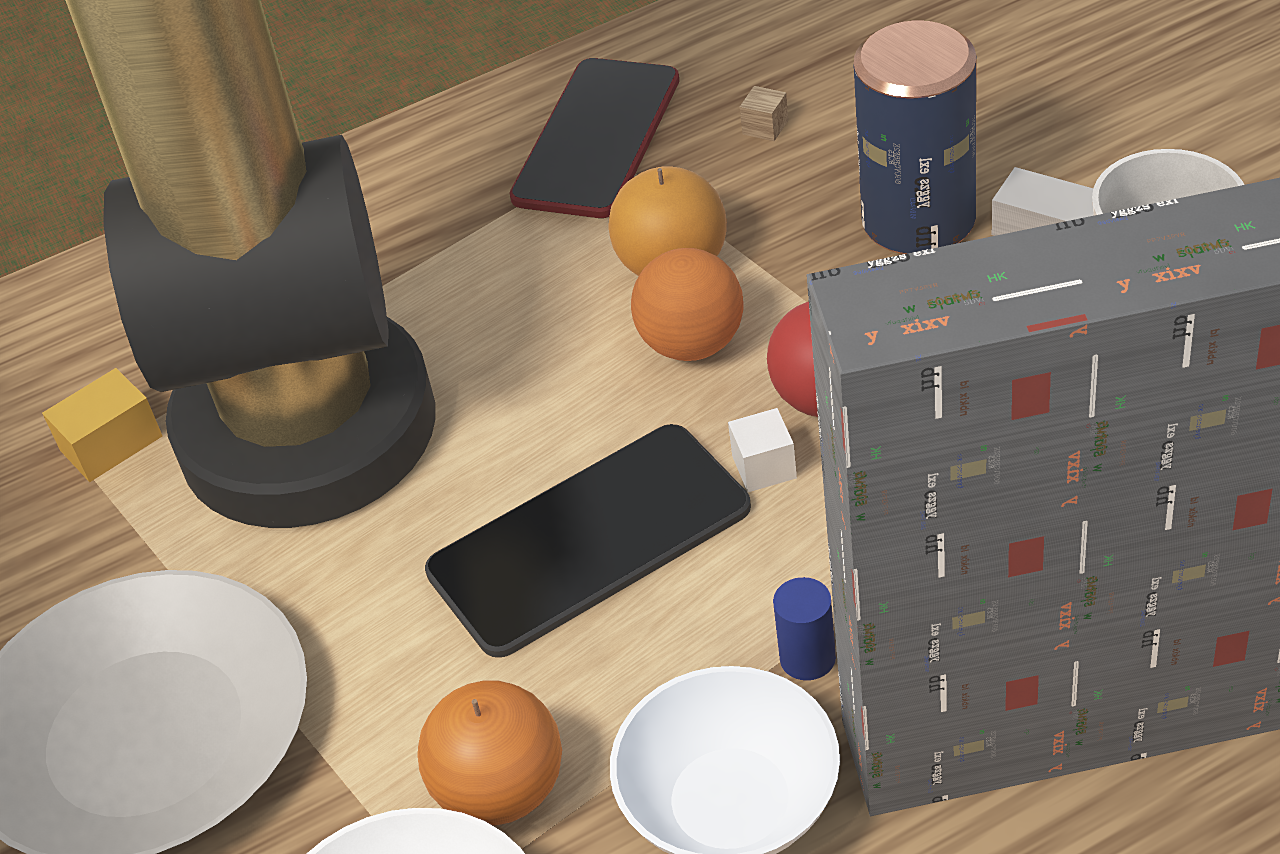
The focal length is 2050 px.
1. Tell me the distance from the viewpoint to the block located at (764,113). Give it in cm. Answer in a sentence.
The block located at (764,113) appears at a camera distance of 125.2 centimetres.
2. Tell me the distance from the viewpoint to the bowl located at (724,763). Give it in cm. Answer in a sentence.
The bowl located at (724,763) appears at a camera distance of 95.5 centimetres.
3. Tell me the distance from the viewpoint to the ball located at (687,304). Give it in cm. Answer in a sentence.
The ball located at (687,304) appears at a camera distance of 109.8 centimetres.
